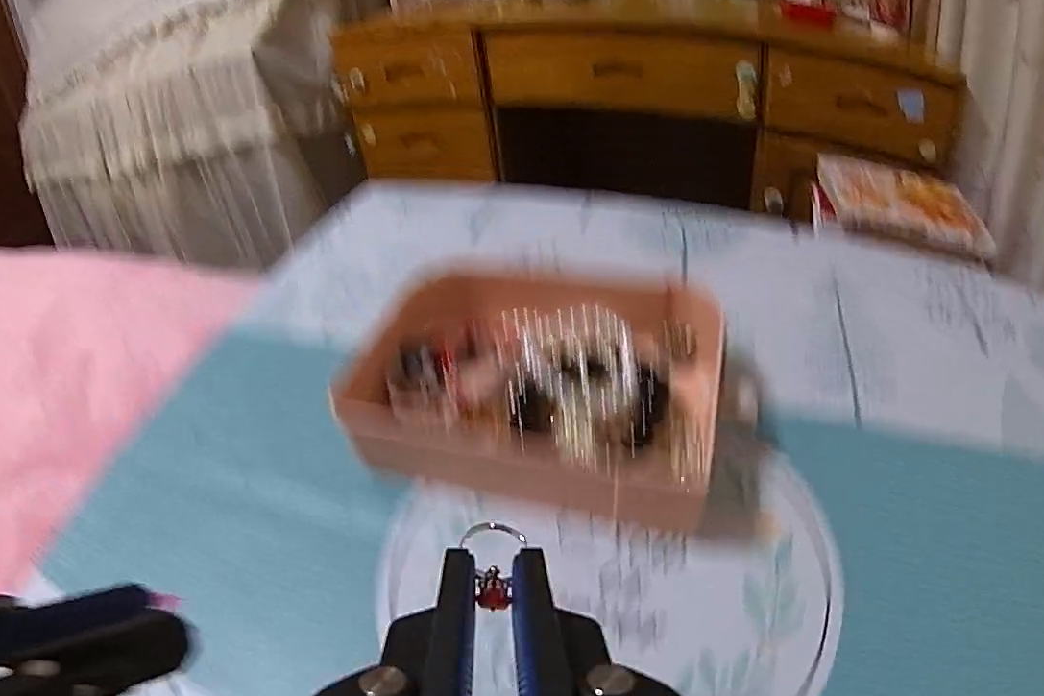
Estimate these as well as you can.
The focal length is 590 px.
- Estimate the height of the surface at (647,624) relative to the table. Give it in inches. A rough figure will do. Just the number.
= 0
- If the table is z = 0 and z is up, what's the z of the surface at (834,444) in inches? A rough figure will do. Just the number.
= 0
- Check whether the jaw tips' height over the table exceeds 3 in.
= yes
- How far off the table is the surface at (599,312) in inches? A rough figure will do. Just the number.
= 1
